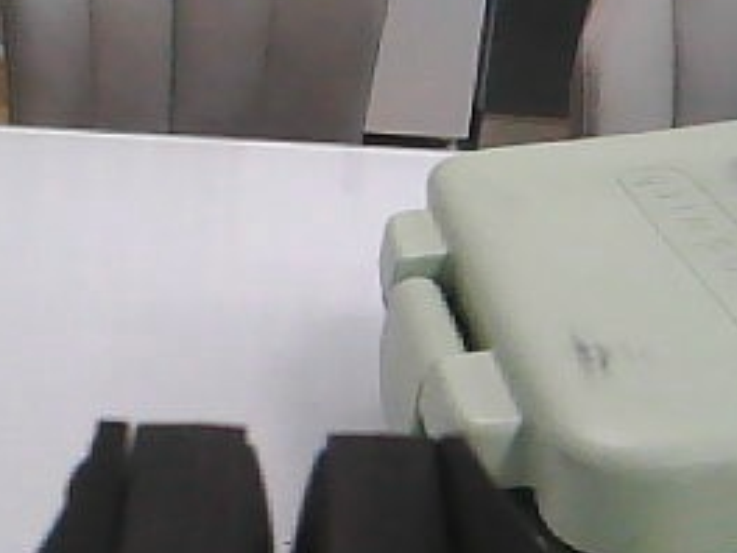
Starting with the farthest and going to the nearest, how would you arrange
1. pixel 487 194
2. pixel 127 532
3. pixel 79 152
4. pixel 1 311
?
pixel 79 152, pixel 1 311, pixel 487 194, pixel 127 532

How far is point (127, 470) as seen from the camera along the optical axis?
105mm

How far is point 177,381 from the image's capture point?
581mm

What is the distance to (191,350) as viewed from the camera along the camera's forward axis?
610 mm

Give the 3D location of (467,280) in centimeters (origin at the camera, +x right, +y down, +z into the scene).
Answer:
(3.5, 0.1, 48.4)

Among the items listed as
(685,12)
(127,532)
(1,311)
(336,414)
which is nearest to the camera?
(127,532)

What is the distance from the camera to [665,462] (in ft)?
1.19

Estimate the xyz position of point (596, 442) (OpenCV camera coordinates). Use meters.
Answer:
(0.060, 0.043, 0.367)

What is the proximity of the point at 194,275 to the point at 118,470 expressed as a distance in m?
0.59

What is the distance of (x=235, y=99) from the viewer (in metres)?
1.77

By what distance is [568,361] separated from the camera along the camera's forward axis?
403mm

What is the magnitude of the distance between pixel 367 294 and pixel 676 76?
0.80 m

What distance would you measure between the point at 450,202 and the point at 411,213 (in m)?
0.02

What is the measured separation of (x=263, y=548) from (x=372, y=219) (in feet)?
2.28

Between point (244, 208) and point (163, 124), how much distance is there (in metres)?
1.00

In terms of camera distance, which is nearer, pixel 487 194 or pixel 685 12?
pixel 487 194

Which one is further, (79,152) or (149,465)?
(79,152)

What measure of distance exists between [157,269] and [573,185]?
247 millimetres

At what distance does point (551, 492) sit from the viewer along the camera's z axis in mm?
377

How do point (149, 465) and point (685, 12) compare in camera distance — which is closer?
point (149, 465)

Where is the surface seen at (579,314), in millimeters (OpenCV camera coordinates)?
(65, 11, 430)

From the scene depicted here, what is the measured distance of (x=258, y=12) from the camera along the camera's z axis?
1737 millimetres

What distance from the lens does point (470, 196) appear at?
20.83 inches
